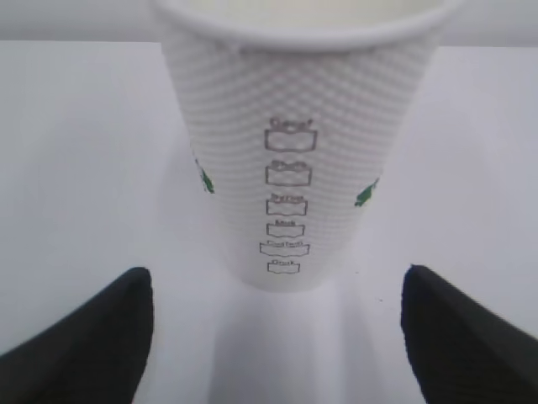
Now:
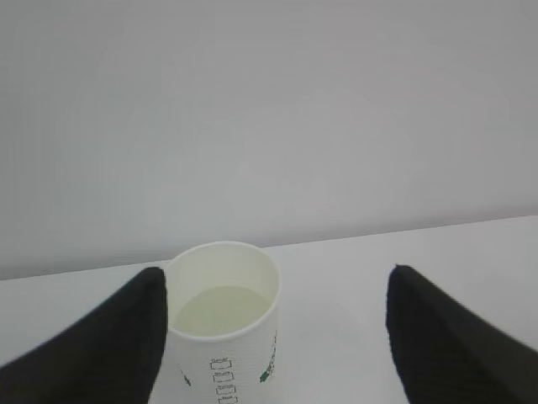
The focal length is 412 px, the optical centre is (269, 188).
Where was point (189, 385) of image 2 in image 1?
[210, 191]
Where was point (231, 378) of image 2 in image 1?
[305, 181]
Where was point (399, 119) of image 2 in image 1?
out of view
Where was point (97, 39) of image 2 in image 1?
out of view
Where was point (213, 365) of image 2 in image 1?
[271, 139]
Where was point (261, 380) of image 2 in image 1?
[357, 203]
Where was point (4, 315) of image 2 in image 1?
out of view
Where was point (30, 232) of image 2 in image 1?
out of view
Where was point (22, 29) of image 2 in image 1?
out of view
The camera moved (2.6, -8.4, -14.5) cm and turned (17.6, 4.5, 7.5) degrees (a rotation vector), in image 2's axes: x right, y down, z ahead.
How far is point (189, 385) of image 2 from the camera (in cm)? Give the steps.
Match in image 1: (210, 191)
Lens distortion: small
Without the rotation = (210, 191) rotated by (-17.6, -4.5, -7.5) degrees = (182, 333)
Parallax in y = 333 - 385 = -52 px
Pixels from centre = 333 - 188 = 145 px
Depth = (focal length * move down - pixels from centre * move ahead) / parallax = (412 * (-8.4) - 145 * (-14.5)) / (-52) = (-3460.8 - (-2102.5)) / (-52) = -1358.3 / (-52) = 26.1 cm
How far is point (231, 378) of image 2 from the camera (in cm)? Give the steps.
Match in image 1: (305, 181)
Lens distortion: small
Without the rotation = (305, 181) rotated by (-17.6, -4.5, -7.5) degrees = (280, 308)
Parallax in y = 308 - 378 = -70 px
Pixels from centre = 308 - 188 = 120 px
Depth = (focal length * move down - pixels from centre * move ahead) / parallax = (412 * (-8.4) - 120 * (-14.5)) / (-70) = (-3460.8 - (-1740)) / (-70) = -1720.8 / (-70) = 24.6 cm
